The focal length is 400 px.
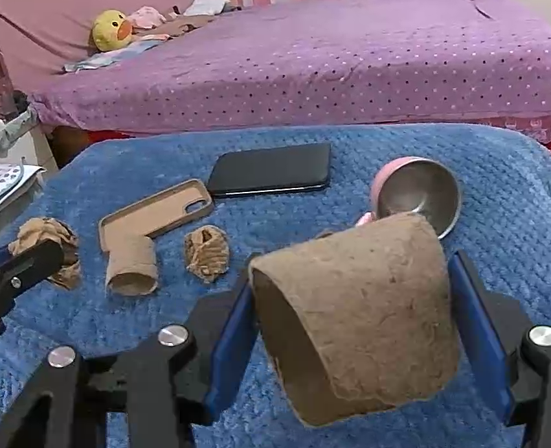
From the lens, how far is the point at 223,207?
18.36 inches

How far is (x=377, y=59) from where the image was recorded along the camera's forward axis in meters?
0.96

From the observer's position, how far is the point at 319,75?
3.319ft

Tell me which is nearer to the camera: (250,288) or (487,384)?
(487,384)

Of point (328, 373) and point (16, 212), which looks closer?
point (328, 373)

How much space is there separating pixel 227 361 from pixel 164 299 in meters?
0.30

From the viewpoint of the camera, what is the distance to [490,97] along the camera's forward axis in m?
0.88

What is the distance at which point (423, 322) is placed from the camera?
3.87 inches

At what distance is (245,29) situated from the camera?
1.69 m

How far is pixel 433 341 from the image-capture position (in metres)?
0.10

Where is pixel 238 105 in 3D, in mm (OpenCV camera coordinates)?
(-115, -341, 1136)

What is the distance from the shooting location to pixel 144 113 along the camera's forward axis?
1.27m

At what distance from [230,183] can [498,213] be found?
0.994 ft

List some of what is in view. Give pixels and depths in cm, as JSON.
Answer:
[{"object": "cardboard tube", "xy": [355, 318], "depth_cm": 9.5}]

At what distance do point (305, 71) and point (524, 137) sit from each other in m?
0.70

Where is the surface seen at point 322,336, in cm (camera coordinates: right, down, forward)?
(1.0, 2.7, 9.3)

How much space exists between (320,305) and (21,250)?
0.19 metres

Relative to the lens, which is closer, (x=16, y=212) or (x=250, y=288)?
(x=250, y=288)
